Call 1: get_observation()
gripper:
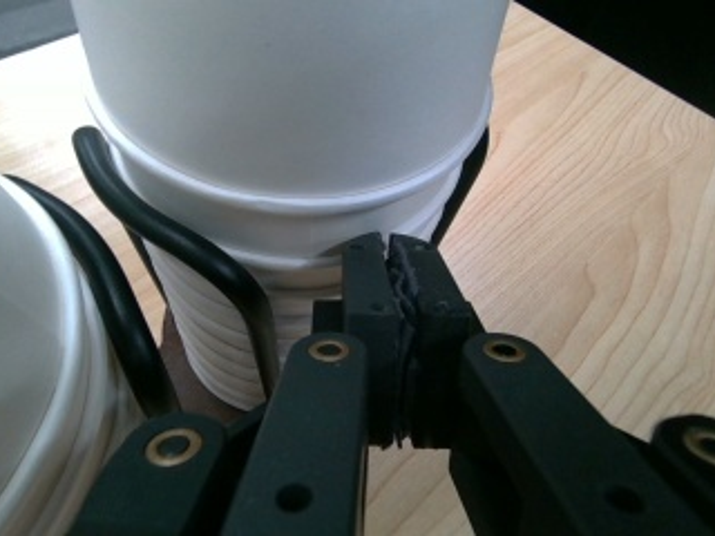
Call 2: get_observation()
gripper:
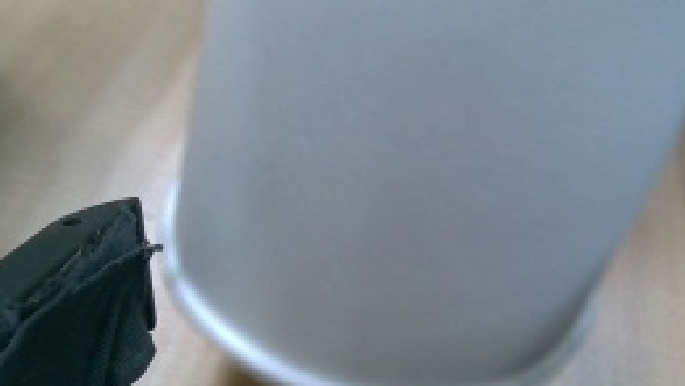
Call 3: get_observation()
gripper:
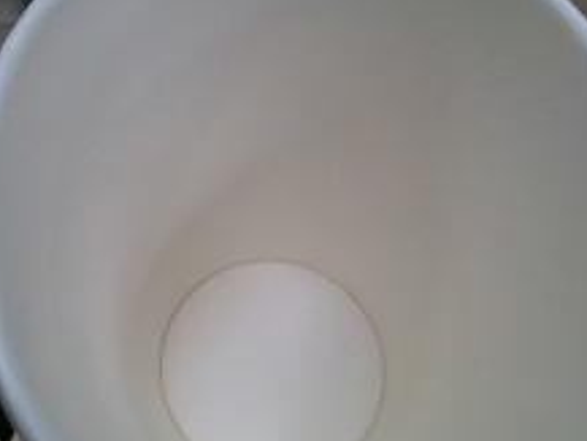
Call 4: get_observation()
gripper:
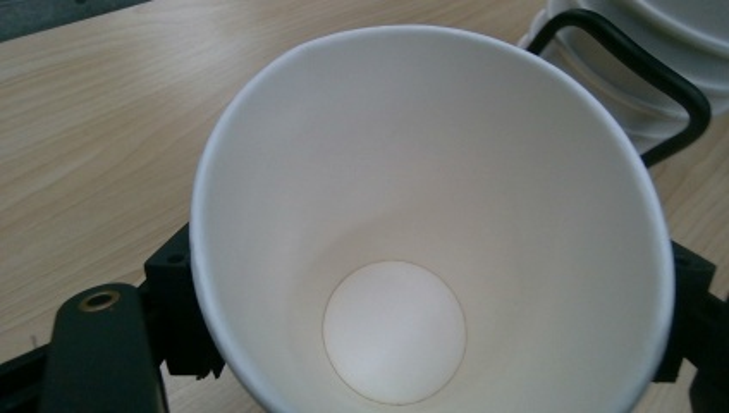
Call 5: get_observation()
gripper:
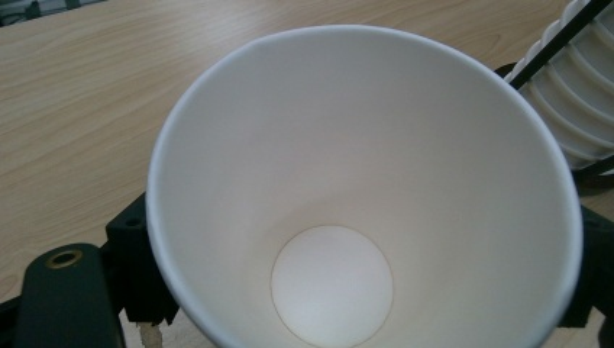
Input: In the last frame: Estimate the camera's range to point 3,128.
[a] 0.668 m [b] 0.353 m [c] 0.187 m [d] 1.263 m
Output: [c]
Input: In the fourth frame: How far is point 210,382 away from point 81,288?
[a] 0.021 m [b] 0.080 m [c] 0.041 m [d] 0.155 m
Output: [b]
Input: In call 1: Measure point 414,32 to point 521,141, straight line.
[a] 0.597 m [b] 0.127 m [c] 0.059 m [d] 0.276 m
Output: [d]
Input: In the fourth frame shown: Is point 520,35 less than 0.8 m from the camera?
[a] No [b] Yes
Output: [b]
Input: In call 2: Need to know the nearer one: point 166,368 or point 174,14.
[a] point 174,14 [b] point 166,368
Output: [b]
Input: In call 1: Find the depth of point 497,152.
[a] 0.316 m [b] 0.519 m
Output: [a]
